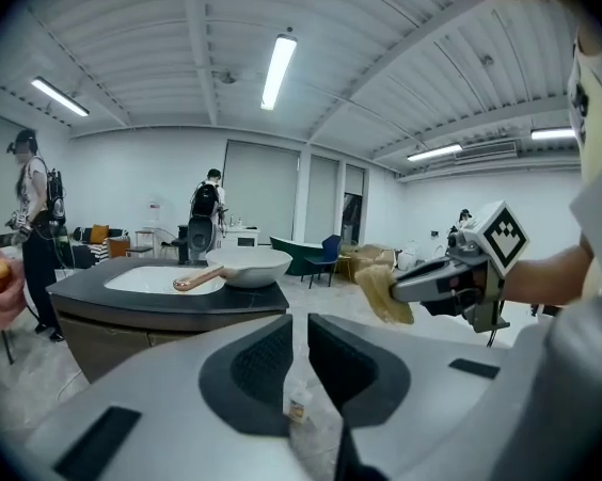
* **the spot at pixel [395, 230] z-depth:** 4.46 metres.
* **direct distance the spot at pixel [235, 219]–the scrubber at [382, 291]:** 3.32 metres.
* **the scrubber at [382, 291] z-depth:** 0.20 metres.
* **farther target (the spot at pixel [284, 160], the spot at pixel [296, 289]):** The spot at pixel [284, 160].
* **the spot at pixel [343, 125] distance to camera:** 2.68 metres.
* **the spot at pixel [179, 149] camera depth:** 2.48 metres.
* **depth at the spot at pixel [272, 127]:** 2.88 metres.
